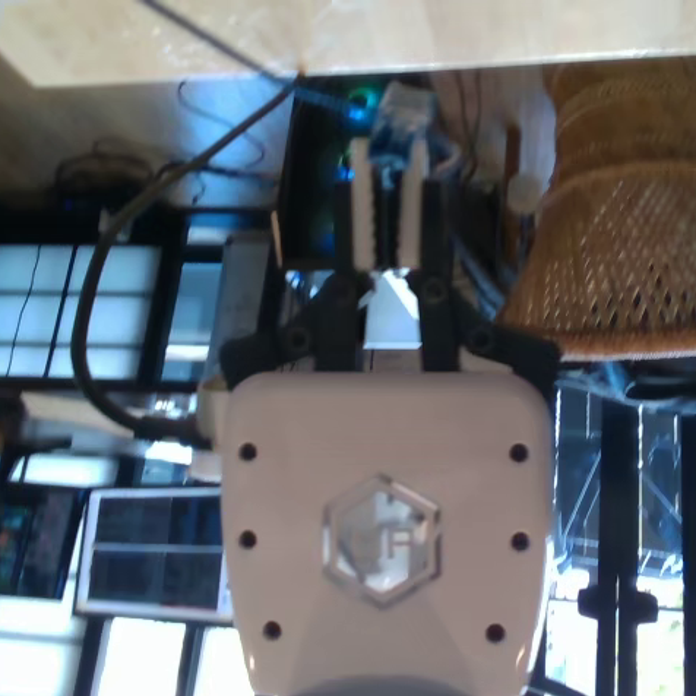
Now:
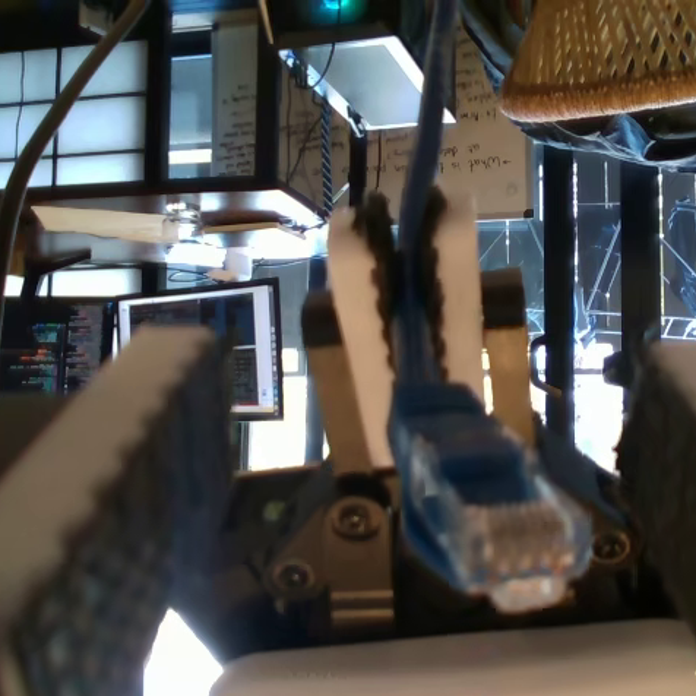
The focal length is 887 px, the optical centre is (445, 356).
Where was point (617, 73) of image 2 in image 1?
[601, 323]
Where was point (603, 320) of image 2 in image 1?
[580, 548]
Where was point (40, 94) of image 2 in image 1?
[48, 285]
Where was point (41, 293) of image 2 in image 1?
[14, 477]
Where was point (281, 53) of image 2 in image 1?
[288, 274]
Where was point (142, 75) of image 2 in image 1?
[152, 278]
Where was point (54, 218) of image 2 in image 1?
[41, 405]
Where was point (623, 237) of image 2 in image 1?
[603, 467]
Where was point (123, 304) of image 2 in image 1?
[95, 496]
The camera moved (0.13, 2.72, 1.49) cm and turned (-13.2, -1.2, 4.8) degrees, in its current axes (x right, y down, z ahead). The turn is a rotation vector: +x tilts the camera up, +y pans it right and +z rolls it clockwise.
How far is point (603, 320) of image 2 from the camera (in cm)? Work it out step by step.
In image 1: (580, 548)
Lens distortion: small
With the camera's turn undone = (580, 548) rotated by (13.2, 1.2, -4.8) degrees = (603, 329)
Parallax in y = 329 − 320 = 9 px, too small to triangulate
Depth ≈ 262.9 cm
